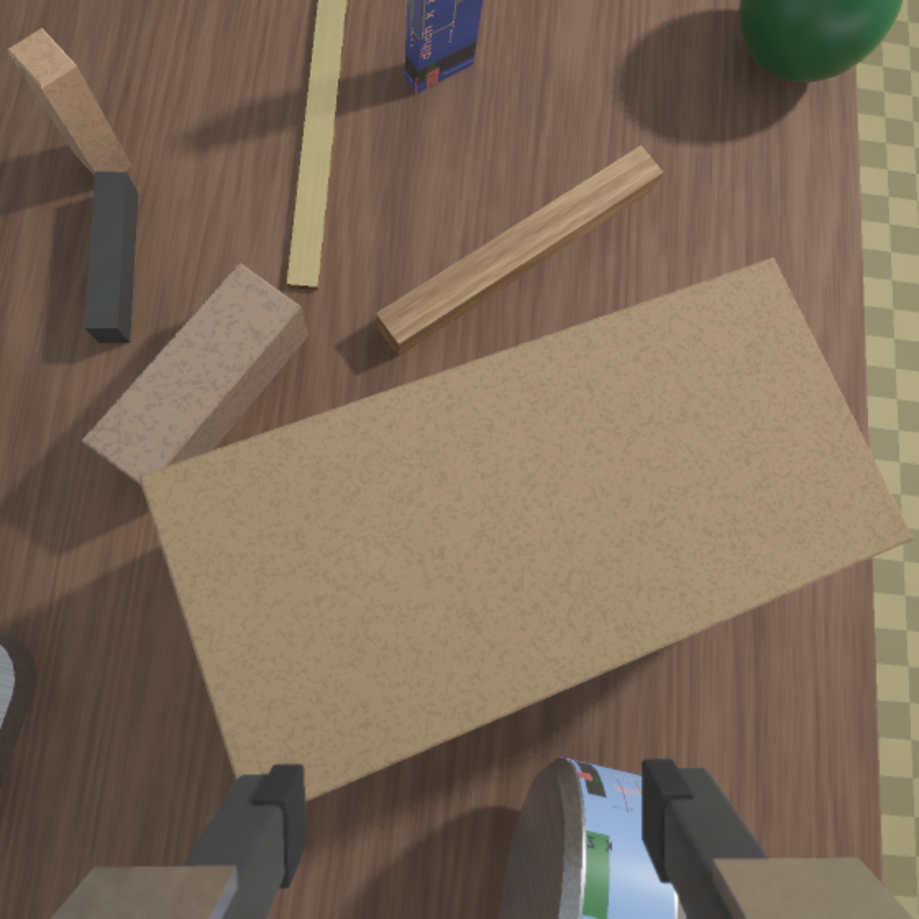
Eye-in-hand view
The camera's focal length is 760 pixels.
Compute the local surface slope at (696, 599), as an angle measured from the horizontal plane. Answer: 0°
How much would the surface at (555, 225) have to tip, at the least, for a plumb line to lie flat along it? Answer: 90°
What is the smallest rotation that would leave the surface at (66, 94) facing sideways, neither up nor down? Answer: 0°
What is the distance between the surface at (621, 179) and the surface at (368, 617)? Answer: 22.4cm
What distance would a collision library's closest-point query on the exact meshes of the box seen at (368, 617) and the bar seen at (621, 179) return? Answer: 3.8cm
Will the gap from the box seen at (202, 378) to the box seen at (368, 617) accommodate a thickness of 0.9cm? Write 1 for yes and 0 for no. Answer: 1
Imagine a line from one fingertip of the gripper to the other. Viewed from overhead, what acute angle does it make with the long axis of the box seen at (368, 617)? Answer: 21°
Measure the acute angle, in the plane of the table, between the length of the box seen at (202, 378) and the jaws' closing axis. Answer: 54°
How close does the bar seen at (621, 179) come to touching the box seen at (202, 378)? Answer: 2.8cm
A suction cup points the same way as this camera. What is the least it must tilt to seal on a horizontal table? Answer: 14°
